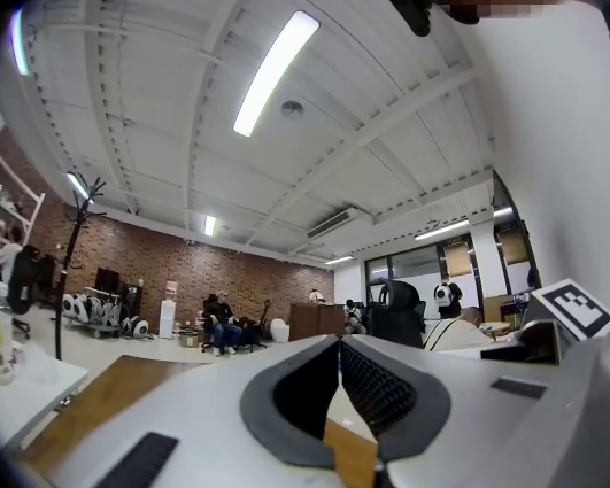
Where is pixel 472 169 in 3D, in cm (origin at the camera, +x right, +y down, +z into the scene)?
(247.4, -118.9, 177.8)

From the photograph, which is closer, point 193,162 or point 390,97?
point 390,97

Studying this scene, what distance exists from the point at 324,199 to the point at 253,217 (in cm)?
168.4

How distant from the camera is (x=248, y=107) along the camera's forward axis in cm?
122.3

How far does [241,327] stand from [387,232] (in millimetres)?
4052

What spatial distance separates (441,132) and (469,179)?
3.668 ft

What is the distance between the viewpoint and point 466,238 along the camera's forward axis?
3.080 metres

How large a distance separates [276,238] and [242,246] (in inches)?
41.22

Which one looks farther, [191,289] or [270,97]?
[191,289]

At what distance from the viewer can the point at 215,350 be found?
106.18 inches

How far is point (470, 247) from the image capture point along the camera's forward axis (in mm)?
2976

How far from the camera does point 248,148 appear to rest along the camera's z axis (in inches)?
83.38

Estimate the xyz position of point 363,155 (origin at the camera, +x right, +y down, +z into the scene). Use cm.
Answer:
(73.6, -117.5, 205.3)

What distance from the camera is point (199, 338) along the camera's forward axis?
303.3cm

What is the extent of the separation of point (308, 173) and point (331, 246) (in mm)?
2896

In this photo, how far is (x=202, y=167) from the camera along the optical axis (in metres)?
2.425

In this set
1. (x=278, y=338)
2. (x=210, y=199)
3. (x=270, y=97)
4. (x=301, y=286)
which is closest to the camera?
(x=270, y=97)

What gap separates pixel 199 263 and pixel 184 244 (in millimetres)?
620

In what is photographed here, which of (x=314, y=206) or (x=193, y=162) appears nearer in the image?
(x=193, y=162)

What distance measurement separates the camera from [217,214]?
3740 mm

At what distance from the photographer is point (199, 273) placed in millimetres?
4046

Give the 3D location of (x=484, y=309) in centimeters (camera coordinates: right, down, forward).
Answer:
(365.3, 136.5, 229.7)

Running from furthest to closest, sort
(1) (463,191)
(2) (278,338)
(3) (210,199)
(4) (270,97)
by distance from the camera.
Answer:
(2) (278,338) > (3) (210,199) > (1) (463,191) > (4) (270,97)
